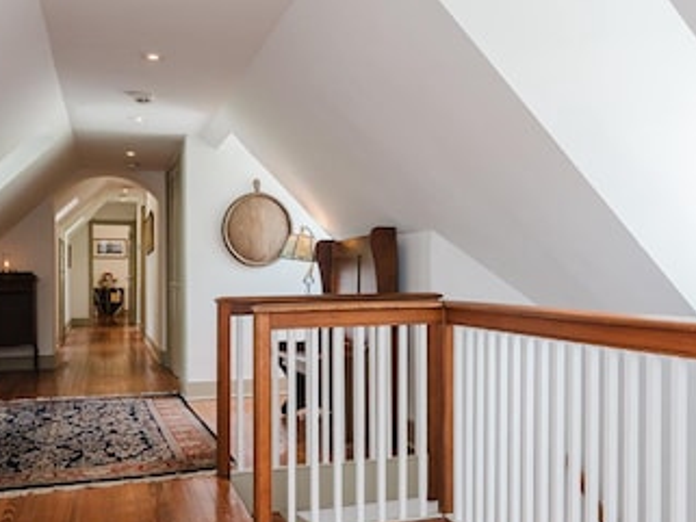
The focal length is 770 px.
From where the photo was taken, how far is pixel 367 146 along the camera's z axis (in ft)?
13.8

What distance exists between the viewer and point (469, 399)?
119 inches

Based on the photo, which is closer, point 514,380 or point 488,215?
point 514,380

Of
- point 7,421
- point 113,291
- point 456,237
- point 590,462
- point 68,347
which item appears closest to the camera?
point 590,462

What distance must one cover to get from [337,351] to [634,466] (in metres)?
1.39

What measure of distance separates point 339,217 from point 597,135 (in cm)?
308

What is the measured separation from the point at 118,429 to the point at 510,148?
3448 millimetres

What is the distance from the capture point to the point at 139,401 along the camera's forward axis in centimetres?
632

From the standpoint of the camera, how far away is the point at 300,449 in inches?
182

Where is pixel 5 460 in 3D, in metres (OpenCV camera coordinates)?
(-1.91, 1.12, 4.35)

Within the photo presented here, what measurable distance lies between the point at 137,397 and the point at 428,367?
398 centimetres

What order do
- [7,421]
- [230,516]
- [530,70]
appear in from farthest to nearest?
[7,421]
[230,516]
[530,70]

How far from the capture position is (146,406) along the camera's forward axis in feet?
20.0

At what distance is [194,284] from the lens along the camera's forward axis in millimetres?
6744

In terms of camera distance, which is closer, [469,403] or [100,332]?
[469,403]

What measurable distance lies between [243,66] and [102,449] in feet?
7.93

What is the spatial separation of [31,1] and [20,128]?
199 centimetres

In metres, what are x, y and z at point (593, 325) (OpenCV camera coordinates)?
(0.70, 0.19, 2.13)

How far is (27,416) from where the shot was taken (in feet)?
18.5

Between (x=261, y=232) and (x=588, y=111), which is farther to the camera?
(x=261, y=232)

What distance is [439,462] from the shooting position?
3172 millimetres

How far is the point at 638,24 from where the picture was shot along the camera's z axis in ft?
9.70

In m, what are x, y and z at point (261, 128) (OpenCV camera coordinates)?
(-0.59, -0.91, 5.38)
